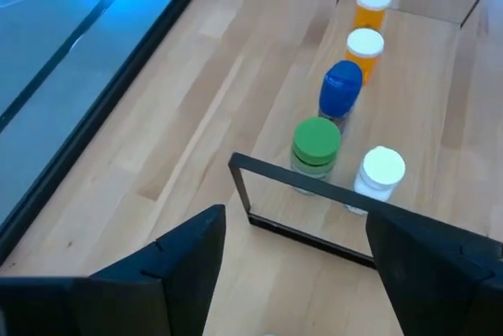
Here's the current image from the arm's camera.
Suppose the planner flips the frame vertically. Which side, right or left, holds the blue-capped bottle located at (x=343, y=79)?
Right.
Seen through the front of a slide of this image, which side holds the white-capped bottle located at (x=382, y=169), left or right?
Right.
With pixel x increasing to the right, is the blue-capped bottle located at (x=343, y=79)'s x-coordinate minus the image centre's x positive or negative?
Positive.
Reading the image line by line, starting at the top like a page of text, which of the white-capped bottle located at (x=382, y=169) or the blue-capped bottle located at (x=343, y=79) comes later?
The white-capped bottle.
